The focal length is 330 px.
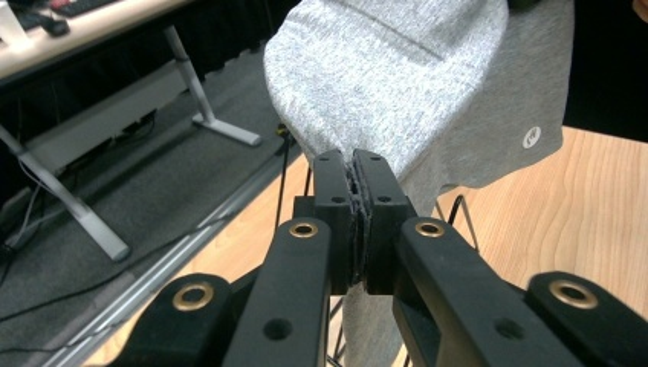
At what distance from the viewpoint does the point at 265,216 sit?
46.4 cm

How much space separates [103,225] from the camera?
1364mm

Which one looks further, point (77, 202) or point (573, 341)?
point (77, 202)

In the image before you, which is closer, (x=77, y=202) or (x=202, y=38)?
(x=77, y=202)

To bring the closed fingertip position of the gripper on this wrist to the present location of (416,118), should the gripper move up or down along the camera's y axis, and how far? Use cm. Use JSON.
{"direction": "up", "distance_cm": 3.0}

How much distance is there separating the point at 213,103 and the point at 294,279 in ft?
7.051

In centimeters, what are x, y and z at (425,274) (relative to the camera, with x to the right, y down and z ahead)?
(2.0, 1.8, 6.4)

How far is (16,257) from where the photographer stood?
4.427 ft

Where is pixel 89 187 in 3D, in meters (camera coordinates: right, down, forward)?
(-1.147, 0.017, 1.609)

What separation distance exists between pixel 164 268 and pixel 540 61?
1302mm

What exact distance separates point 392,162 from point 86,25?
1170 millimetres

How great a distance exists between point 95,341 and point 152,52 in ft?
4.303

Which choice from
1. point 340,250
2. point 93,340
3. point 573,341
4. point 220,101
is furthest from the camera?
point 220,101

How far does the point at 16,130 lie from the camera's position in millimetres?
1291

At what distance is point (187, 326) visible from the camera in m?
0.053

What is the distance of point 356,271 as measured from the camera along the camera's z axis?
0.316 feet

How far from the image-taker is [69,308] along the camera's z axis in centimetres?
115.4

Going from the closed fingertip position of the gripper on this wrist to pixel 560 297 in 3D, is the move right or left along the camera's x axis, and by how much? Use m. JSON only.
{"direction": "right", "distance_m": 0.031}

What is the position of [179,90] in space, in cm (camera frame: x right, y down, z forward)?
(-72.3, -46.5, 165.4)

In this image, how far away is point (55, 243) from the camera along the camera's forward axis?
137.1 cm

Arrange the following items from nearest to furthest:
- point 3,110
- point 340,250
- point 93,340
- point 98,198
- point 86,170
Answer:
point 340,250, point 93,340, point 3,110, point 98,198, point 86,170

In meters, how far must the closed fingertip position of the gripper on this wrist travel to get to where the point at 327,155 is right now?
0.016

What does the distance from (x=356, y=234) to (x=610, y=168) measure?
0.509 m

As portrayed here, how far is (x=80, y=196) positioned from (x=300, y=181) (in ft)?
5.107

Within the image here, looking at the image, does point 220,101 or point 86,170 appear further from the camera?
point 220,101

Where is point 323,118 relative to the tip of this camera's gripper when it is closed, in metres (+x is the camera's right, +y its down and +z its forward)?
(-0.010, -0.029, 0.025)

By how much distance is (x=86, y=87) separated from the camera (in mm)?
1617
